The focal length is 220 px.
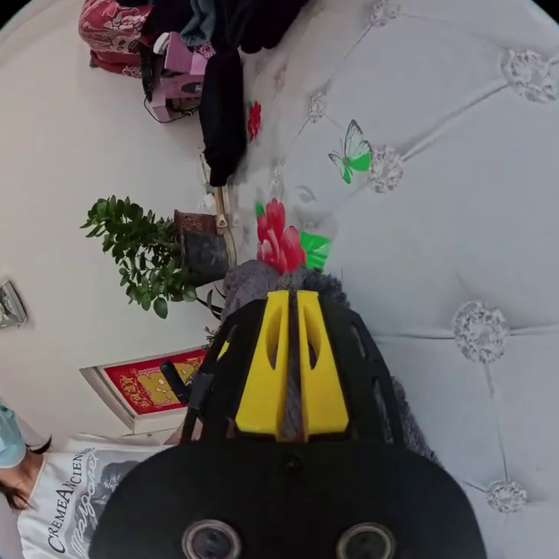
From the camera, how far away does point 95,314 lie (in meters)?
1.134

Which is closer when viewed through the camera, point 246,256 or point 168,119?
point 246,256

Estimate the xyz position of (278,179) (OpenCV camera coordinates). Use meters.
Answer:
(-0.001, -0.156, 0.322)

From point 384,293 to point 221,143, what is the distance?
1.613 ft

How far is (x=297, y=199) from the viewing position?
0.922 feet

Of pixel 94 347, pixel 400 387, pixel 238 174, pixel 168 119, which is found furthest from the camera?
pixel 94 347

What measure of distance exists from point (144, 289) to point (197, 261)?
20.6 cm

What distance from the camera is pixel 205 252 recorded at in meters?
0.722

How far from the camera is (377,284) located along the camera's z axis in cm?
17.5

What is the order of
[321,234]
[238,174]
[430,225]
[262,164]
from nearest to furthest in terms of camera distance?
[430,225] → [321,234] → [262,164] → [238,174]

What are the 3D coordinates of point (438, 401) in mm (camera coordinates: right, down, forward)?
(119, 88, 119)

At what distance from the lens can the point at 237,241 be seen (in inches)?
27.28

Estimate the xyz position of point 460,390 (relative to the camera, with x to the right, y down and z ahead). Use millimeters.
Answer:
(123, 72, 103)

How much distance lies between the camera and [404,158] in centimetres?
12.1

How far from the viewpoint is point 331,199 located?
0.213m

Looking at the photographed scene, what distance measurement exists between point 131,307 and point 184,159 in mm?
956

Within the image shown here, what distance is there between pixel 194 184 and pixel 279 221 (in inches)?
37.60

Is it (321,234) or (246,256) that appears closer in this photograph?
(321,234)

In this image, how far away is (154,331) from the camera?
1.330 m

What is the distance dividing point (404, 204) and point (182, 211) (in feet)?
3.931

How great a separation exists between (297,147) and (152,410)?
255.1 cm

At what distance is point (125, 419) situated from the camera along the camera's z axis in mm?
1590

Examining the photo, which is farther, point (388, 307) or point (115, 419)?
point (115, 419)
